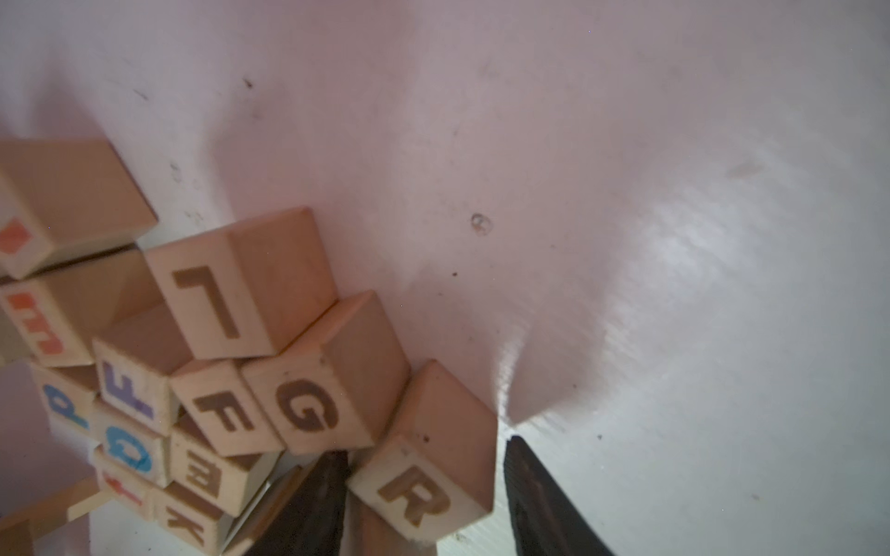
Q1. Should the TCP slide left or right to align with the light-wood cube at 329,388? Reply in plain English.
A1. Aligning the TCP with the light-wood cube at 329,388 requires a shift to the left.

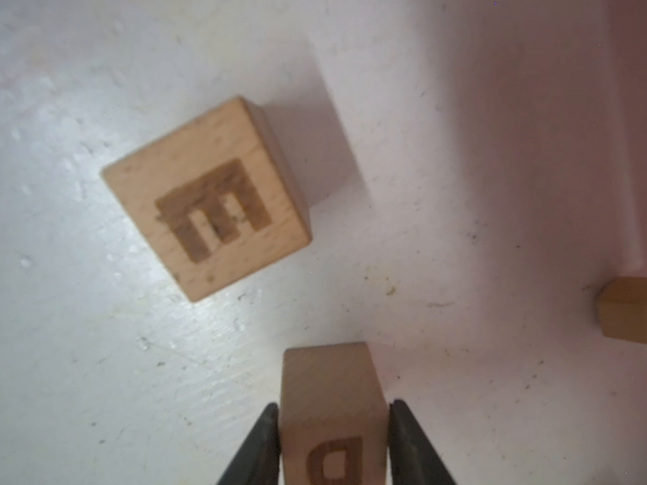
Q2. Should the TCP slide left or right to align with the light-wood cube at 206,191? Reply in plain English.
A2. Aligning the TCP with the light-wood cube at 206,191 requires a shift to the left.

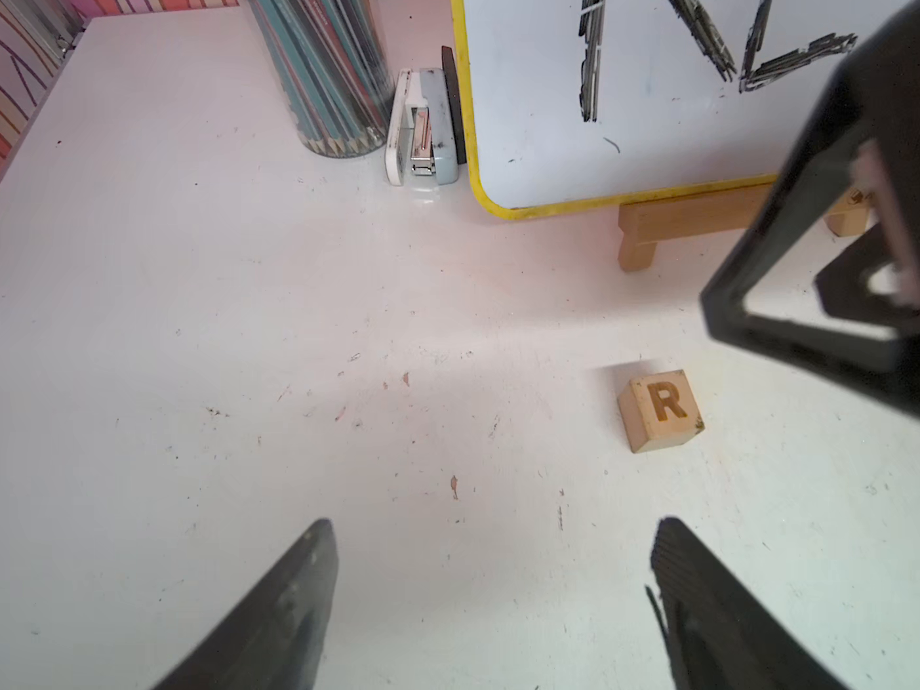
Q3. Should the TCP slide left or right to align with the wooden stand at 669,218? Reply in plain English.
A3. Aligning the TCP with the wooden stand at 669,218 requires a shift to the right.

